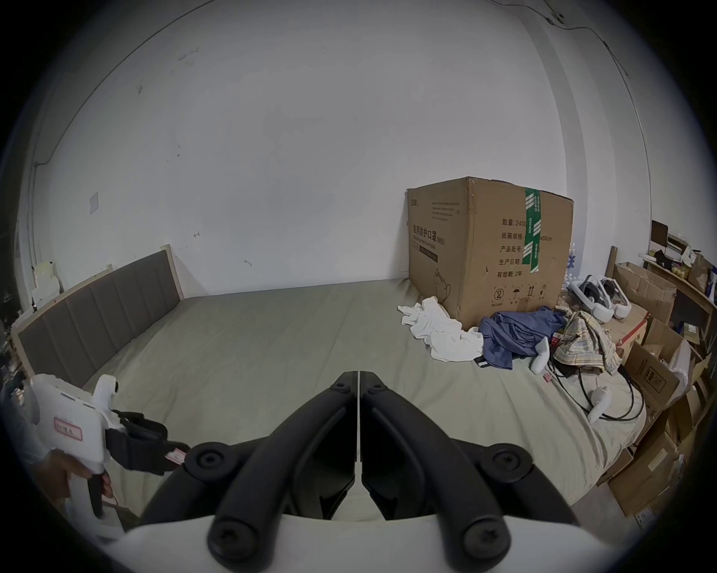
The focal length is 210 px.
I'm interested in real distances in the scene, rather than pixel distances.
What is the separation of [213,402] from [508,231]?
3.122 feet

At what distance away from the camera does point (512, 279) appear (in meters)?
0.580

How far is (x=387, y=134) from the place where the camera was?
0.925 metres

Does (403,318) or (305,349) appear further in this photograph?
(403,318)

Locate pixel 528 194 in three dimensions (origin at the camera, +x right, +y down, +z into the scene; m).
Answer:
(0.533, -0.289, 0.482)

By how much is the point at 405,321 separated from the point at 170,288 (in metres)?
1.416

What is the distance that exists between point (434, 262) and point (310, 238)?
659 millimetres

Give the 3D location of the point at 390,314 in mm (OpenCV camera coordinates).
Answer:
(127, 105, 815)

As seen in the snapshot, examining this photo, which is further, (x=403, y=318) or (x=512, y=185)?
(x=403, y=318)

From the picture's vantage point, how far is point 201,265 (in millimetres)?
1103

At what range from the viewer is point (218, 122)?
80.1 centimetres

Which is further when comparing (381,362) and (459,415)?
(381,362)

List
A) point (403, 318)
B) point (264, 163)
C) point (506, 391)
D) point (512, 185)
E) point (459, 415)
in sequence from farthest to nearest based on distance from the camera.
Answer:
point (264, 163) > point (403, 318) > point (512, 185) > point (506, 391) > point (459, 415)

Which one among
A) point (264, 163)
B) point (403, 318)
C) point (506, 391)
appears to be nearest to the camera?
point (506, 391)

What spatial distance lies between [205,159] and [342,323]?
1209 millimetres

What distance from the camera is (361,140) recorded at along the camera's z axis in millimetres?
934

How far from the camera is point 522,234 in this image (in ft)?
1.731

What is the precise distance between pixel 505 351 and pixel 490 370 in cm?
9.6

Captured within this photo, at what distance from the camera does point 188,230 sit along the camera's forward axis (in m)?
1.015

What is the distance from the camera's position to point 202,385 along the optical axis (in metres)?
0.460

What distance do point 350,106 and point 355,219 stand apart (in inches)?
25.18

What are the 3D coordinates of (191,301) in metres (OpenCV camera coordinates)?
(-1.048, 0.092, 1.067)

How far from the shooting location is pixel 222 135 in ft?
2.746
